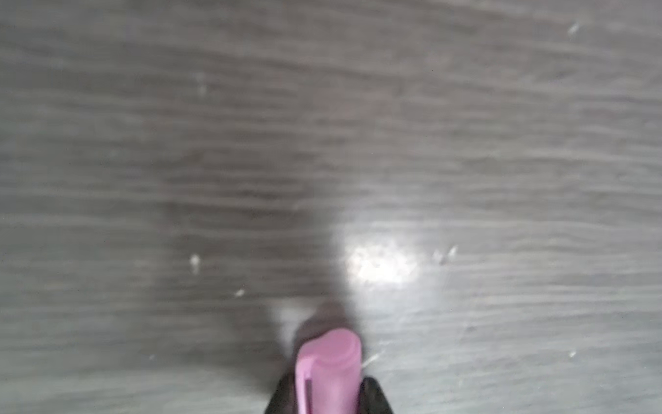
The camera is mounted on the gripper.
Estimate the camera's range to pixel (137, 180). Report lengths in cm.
6.0
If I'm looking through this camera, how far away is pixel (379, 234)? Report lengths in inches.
3.0
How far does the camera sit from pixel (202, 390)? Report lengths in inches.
3.5
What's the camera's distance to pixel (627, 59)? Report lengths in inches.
2.8
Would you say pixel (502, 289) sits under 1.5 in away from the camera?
No
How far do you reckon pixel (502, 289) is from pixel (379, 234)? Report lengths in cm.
4.5
